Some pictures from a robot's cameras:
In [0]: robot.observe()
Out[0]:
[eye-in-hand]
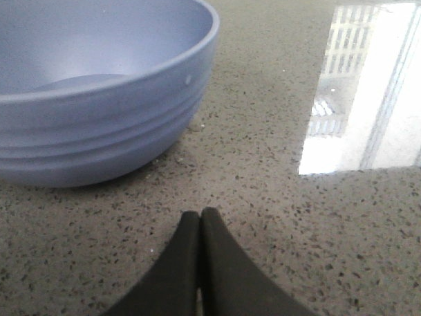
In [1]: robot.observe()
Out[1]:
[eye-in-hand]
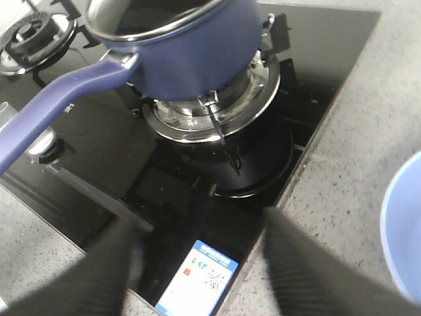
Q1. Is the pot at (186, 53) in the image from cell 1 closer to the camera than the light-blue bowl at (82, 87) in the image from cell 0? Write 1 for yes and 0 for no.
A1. 0

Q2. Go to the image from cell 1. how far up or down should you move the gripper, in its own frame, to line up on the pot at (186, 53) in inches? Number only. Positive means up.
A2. 1.6

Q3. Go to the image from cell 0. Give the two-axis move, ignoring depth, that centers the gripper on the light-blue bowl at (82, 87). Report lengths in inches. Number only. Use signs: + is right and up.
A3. (-1.5, 1.9)

